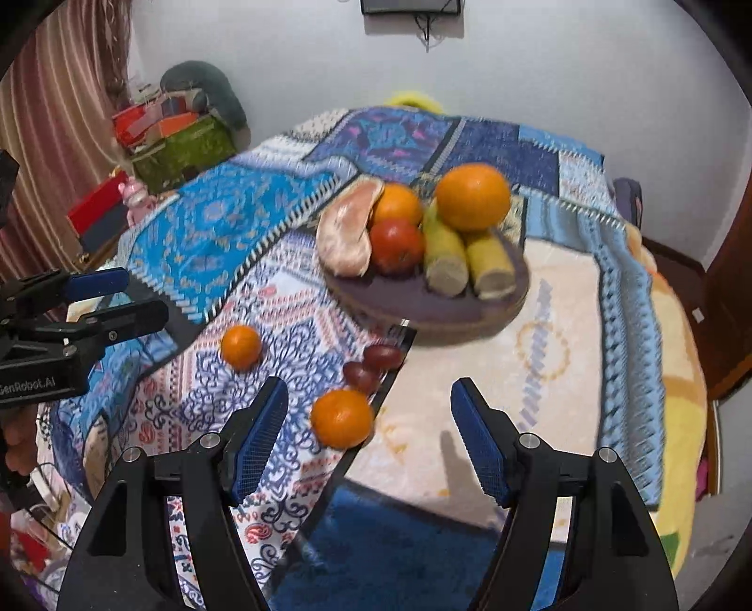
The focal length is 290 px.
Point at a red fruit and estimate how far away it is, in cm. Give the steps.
Location: (398, 245)
Edges: (395, 219), (399, 274)
Apparent size = sqrt((399 - 395)^2 + (274 - 219)^2) = 55 px
Actual size: about 4.6 cm
Depth = focal length * actual size / apparent size = 290 * 4.6 / 55 = 24.3 cm
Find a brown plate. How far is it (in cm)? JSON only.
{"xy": [405, 302], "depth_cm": 22.7}
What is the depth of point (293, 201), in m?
0.33
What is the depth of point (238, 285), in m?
0.26
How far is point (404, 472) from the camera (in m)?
0.15
